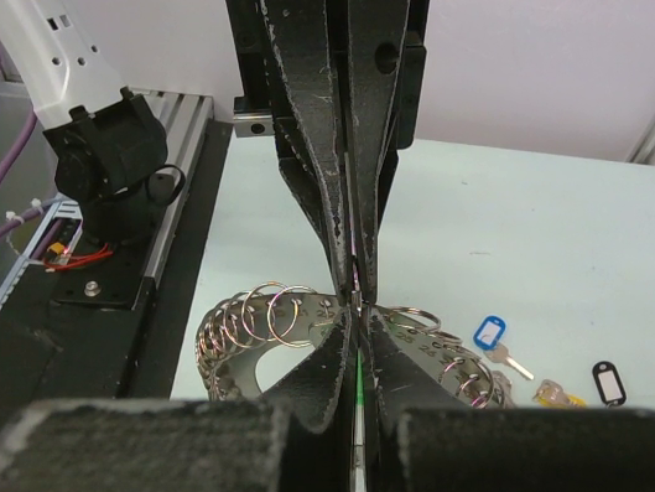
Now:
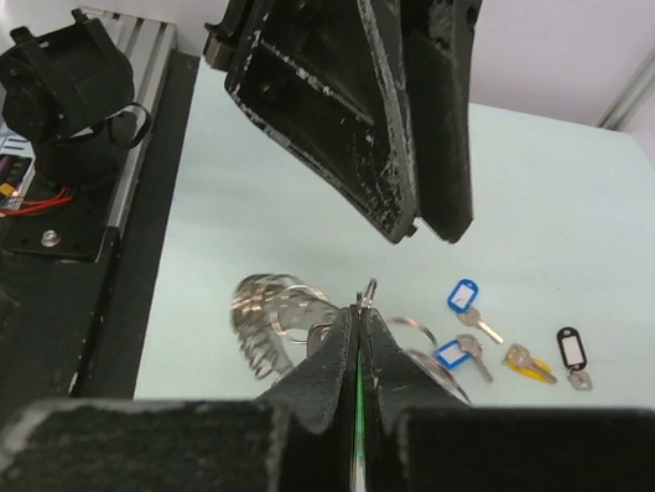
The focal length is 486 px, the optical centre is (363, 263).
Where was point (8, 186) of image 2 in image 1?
[59, 245]
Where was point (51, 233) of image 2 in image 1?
[93, 284]
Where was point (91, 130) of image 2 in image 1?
[127, 189]
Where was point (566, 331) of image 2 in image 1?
[602, 366]
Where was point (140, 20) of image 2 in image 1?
[181, 95]
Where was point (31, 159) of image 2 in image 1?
[80, 220]
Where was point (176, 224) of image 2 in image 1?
[207, 273]
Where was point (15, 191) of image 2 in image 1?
[65, 249]
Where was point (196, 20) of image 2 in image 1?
[229, 93]
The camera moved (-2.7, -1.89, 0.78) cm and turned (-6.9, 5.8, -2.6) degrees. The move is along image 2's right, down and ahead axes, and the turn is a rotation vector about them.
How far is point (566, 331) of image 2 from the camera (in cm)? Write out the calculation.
Match in image 1: (602, 366)
Lens distortion: small
With the camera's turn undone = (602, 366) rotated by (6.9, -5.8, 2.6) degrees = (537, 312)
Parallax in x = 537 - 566 = -29 px
Pixels from centre = 537 - 363 = 174 px
Depth = (focal length * move right - pixels from centre * move ahead) / parallax = (486 * (-2.7) - 174 * 0.78) / (-29) = (-1312.2 - 135.72) / (-29) = -1447.92 / (-29) = 49.9 cm
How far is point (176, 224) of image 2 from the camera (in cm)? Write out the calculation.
Match in image 1: (207, 273)
Lens distortion: small
With the camera's turn undone = (207, 273) rotated by (6.9, -5.8, 2.6) degrees = (151, 205)
Parallax in x = 151 - 176 = -25 px
Pixels from centre = 151 - 363 = -212 px
Depth = (focal length * move right - pixels from centre * move ahead) / parallax = (486 * (-2.7) - (-212) * 0.78) / (-25) = (-1312.2 - (-165.36)) / (-25) = -1146.84 / (-25) = 45.9 cm
